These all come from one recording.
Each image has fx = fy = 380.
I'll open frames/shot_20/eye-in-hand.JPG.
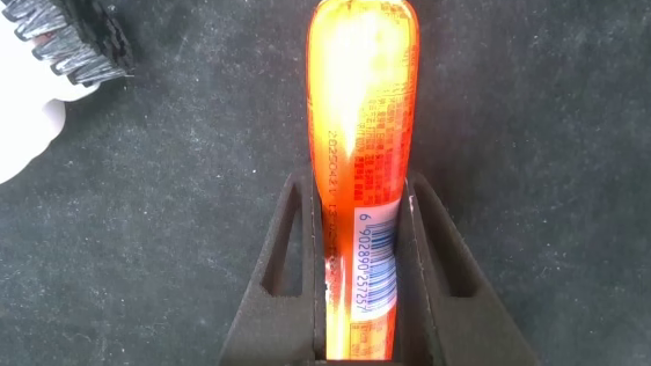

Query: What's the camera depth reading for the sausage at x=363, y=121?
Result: 95 mm
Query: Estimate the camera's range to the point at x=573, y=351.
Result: 154 mm
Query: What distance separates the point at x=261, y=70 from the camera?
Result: 104 mm
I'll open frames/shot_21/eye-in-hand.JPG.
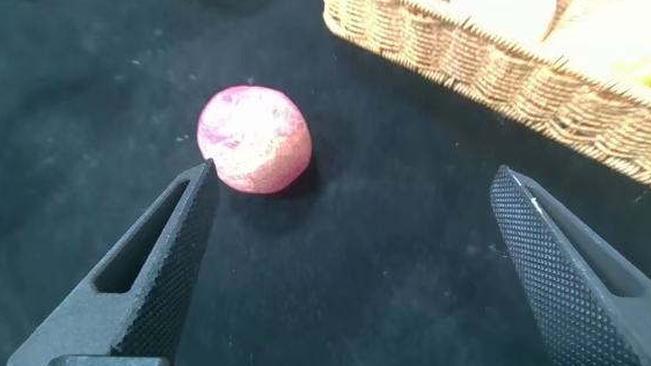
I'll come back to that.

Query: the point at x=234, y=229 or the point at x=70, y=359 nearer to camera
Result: the point at x=70, y=359
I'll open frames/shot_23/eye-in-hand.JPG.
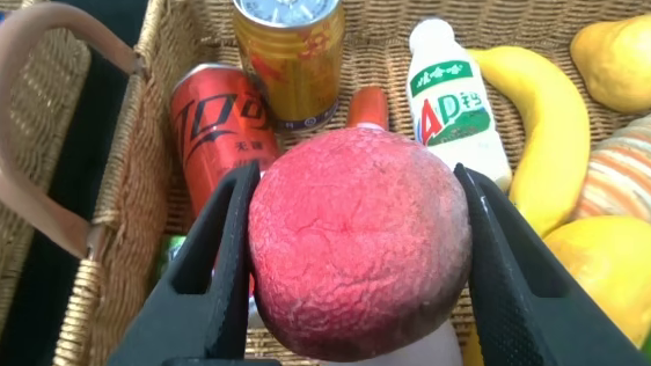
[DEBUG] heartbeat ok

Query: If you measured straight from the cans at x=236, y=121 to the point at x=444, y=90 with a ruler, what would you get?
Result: 131 mm
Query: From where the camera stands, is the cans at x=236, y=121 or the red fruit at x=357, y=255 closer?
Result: the red fruit
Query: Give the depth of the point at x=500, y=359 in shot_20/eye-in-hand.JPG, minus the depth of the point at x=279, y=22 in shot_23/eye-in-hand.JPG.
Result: -126 mm
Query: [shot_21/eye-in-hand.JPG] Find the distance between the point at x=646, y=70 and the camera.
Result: 206 mm
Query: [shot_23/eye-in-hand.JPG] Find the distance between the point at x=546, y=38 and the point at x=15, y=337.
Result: 444 mm
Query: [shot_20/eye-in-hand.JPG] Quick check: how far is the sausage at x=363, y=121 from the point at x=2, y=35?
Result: 77 mm
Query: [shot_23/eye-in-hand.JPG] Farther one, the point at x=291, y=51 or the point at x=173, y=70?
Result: the point at x=173, y=70
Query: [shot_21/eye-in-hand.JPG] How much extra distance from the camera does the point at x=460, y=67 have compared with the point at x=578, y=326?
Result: 179 mm
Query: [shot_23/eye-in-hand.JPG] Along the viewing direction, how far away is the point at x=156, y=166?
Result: 224 mm
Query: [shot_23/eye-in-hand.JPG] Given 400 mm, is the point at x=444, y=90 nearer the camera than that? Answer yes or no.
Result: yes
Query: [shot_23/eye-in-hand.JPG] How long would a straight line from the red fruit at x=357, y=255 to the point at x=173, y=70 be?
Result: 227 mm
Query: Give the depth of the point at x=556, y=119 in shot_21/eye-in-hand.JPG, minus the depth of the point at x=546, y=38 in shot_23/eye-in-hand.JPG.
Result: -93 mm
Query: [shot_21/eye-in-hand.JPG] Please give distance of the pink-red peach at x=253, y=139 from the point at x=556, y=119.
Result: 192 mm
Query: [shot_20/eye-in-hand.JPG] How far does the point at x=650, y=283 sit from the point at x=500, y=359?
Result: 113 mm
